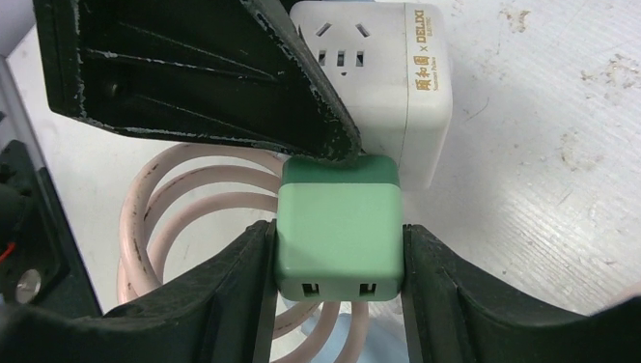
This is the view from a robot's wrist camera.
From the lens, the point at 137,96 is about 122 millimetres away.
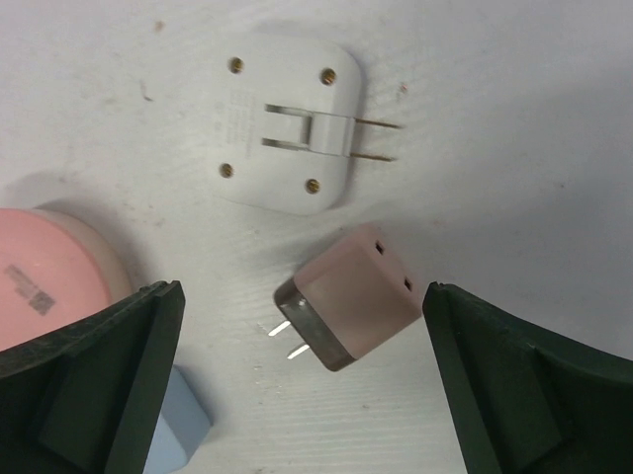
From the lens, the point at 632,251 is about 156 millimetres away.
